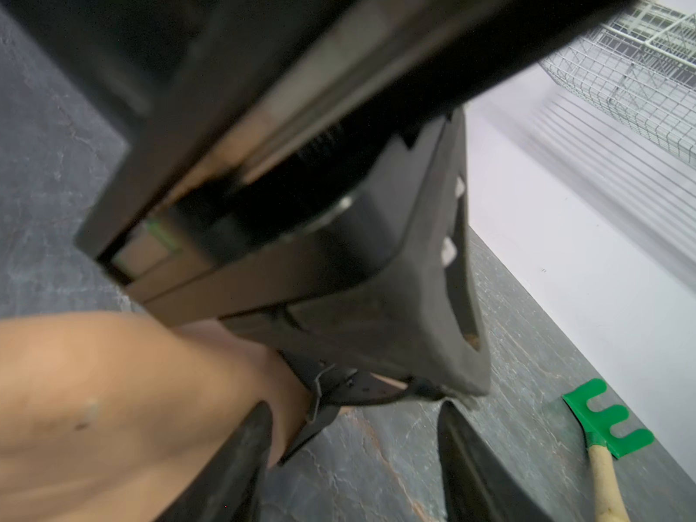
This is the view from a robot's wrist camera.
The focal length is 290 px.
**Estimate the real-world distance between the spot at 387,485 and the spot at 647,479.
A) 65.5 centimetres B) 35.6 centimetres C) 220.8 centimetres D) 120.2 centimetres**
B) 35.6 centimetres

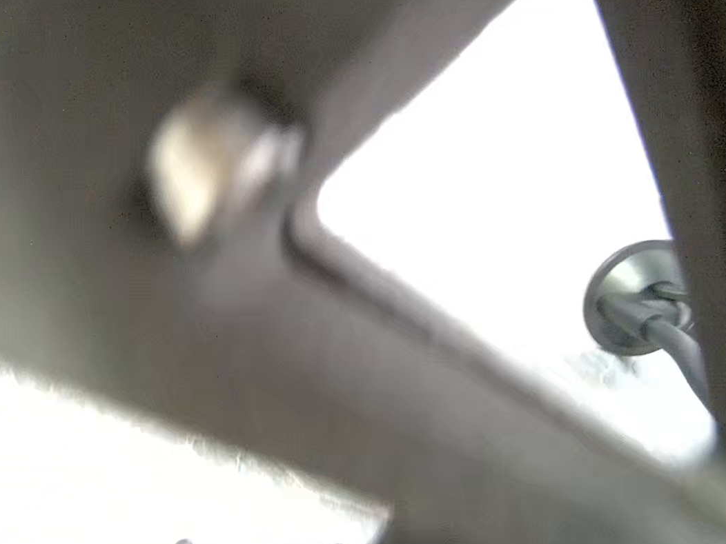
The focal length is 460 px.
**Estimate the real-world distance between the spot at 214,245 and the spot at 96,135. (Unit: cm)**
0.9 centimetres

